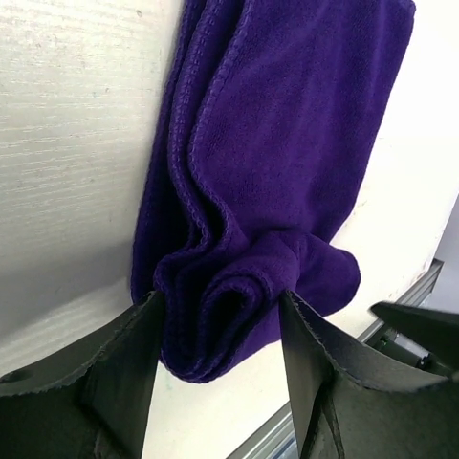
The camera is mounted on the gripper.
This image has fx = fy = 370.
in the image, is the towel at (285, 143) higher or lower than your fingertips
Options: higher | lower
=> higher
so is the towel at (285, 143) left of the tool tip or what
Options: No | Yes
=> No
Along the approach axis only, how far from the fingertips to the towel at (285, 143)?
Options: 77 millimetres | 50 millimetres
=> 77 millimetres
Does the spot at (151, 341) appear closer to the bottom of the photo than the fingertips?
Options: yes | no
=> yes
